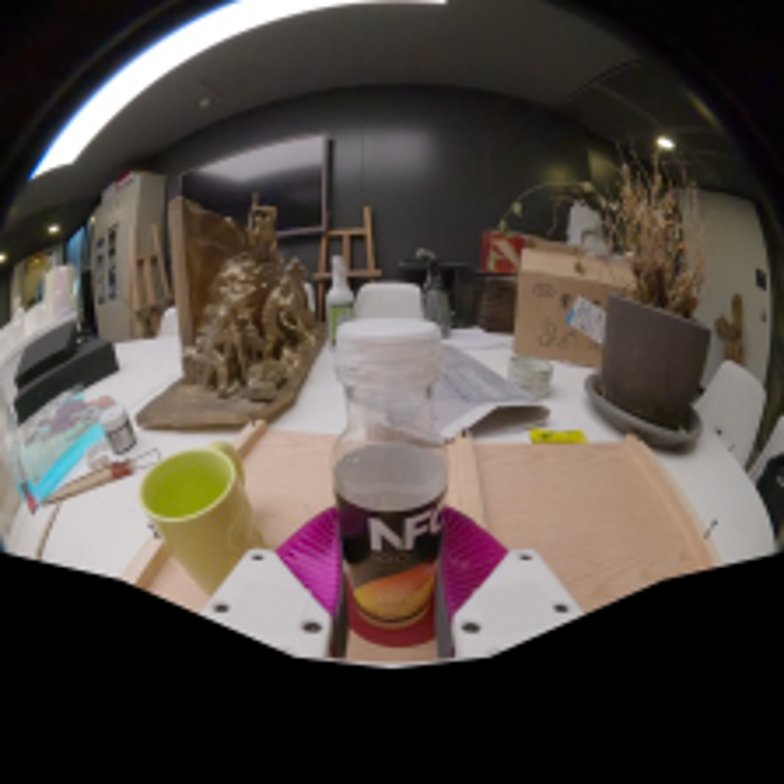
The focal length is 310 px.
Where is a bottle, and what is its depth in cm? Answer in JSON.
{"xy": [390, 456], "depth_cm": 9.9}
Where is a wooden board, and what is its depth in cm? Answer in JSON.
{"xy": [607, 519], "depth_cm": 23.5}
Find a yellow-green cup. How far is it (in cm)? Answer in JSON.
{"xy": [197, 502], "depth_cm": 20.5}
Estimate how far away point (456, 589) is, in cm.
8.1
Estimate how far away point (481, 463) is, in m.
0.34
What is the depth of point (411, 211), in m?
2.08
